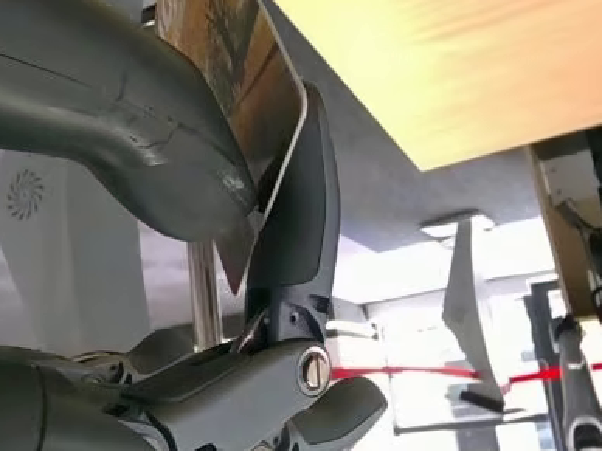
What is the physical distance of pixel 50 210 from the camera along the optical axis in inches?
44.22

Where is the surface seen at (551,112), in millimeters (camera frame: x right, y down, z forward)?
(187, -85, 522)

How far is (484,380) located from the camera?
3.370m

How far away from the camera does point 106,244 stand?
117.4 centimetres

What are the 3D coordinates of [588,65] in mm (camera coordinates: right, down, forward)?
(188, -105, 459)

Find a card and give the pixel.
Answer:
[228,28]

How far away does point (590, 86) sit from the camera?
19.30 inches

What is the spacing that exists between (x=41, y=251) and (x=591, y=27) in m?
0.947

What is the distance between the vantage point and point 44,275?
1.099 meters

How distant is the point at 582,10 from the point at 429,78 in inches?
3.70

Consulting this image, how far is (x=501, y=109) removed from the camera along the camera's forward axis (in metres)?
0.504

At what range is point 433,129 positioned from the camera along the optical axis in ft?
1.710

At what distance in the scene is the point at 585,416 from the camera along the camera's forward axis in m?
1.672
